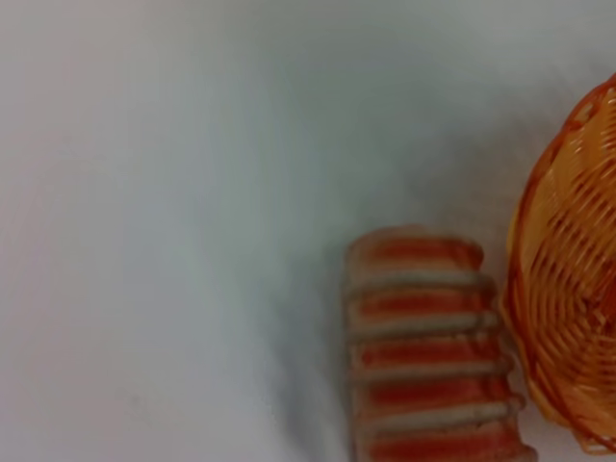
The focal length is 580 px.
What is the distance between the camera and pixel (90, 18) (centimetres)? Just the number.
25
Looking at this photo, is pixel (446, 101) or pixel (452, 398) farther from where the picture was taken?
pixel (446, 101)
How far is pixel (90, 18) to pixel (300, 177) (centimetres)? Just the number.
11
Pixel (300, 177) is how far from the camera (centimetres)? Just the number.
25
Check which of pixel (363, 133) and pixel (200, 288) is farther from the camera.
pixel (363, 133)
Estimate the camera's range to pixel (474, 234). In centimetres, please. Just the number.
26
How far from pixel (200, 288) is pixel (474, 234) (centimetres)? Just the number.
12
